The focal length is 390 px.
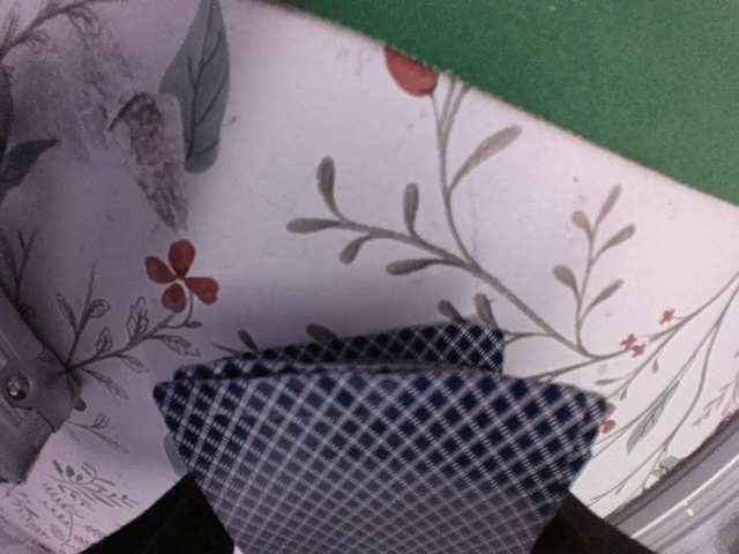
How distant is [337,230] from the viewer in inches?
2.45

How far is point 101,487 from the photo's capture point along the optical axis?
11.0cm

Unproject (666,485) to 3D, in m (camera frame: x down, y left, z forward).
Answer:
(0.097, -0.136, 0.124)

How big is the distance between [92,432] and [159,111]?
3.84 inches

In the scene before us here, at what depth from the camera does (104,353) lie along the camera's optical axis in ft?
0.252

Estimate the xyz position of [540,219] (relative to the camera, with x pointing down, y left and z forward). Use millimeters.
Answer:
(-9, -29, 61)

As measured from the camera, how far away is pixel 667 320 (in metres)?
0.071

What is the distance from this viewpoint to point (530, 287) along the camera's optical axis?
0.067 metres

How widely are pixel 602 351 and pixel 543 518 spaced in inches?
1.49

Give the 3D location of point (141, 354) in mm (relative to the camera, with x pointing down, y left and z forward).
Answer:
(18, 50, 76)

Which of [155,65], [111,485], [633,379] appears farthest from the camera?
[111,485]

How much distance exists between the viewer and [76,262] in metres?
0.066

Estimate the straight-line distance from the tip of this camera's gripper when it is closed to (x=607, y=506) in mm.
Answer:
101

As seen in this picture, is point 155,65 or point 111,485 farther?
point 111,485

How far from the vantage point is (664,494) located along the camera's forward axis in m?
0.127

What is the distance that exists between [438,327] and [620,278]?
3.8cm

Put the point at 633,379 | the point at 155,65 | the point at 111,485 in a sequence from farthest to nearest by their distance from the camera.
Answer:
the point at 111,485 > the point at 633,379 > the point at 155,65

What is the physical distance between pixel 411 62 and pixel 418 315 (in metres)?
0.042

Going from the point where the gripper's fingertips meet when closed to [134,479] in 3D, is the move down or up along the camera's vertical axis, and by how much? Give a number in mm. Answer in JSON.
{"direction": "down", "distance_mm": 18}

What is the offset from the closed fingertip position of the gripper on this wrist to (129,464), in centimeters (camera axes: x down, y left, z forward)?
(0.9, 7.5, 0.6)

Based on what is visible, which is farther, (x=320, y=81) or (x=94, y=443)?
(x=94, y=443)

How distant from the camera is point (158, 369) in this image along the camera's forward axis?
0.256 feet

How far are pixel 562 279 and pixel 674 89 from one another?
4.0cm

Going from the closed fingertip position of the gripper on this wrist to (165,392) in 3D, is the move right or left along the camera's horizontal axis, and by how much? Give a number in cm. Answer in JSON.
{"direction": "left", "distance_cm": 3.1}

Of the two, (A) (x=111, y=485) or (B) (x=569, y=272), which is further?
(A) (x=111, y=485)

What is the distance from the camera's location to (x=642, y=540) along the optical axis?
0.459ft
